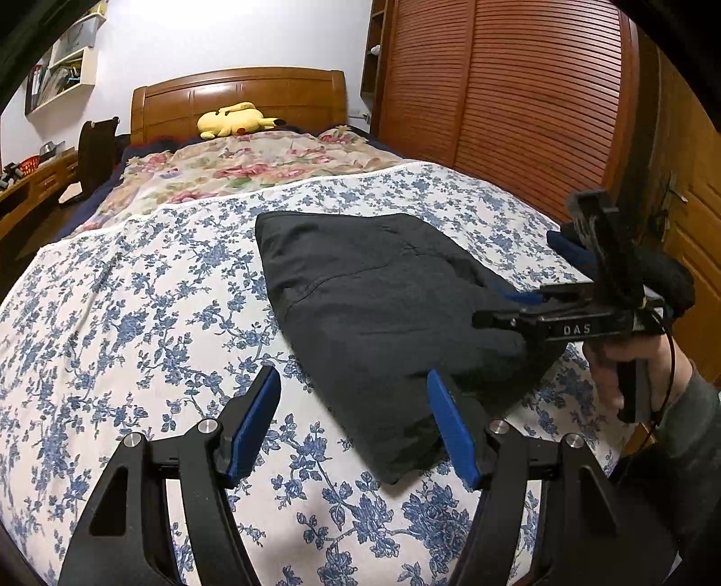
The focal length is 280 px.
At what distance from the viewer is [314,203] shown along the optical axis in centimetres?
56.1

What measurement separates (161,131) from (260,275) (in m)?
1.574

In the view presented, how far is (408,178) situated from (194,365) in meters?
0.712

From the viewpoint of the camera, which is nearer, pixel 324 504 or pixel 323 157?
pixel 324 504

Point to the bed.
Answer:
(112,315)

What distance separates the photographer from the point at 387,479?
154 mm

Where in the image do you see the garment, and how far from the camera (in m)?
(383, 307), 0.229 m

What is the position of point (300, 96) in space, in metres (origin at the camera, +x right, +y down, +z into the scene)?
(-0.344, -1.329, 1.399)

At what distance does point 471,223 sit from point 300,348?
1.641ft

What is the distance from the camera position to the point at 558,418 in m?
0.200

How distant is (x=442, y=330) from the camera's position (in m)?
0.211

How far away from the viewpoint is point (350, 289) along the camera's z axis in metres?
0.242

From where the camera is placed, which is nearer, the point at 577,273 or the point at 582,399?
the point at 582,399

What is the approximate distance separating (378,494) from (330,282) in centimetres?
17.8

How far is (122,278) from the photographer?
1.030 ft

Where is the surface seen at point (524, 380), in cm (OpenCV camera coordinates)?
(15.0, 6.7, 20.4)

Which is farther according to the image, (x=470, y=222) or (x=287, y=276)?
(x=470, y=222)

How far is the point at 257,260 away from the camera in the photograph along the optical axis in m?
0.385

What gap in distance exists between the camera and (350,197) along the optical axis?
61.4cm
